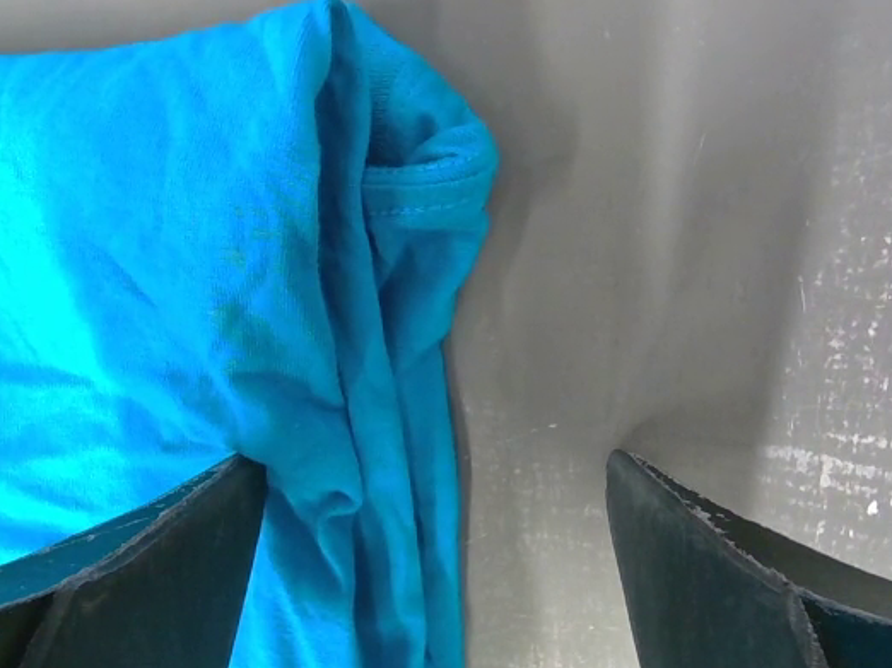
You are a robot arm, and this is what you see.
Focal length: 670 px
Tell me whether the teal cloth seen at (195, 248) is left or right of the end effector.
left
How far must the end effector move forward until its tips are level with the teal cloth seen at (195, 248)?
0.016 m
